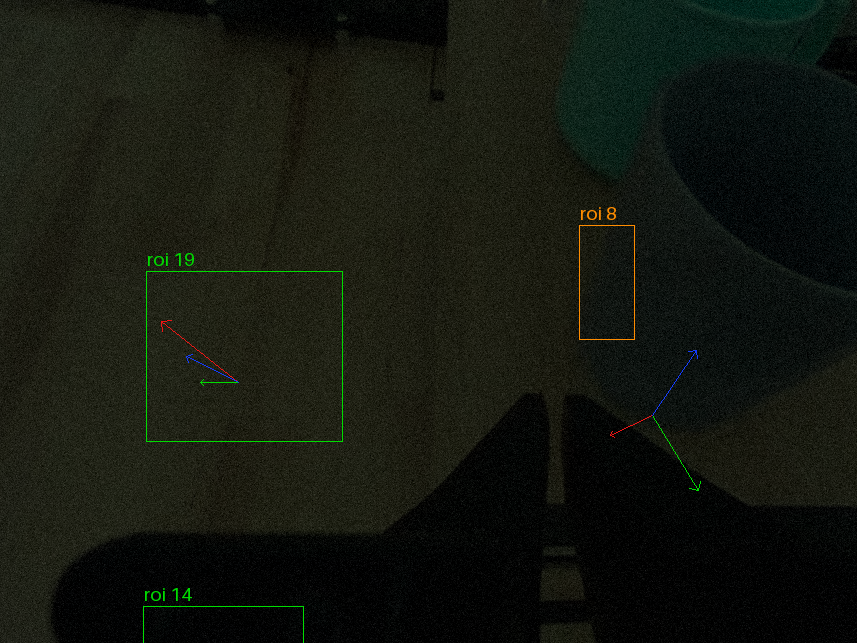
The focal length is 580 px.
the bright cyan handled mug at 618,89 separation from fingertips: 7in.
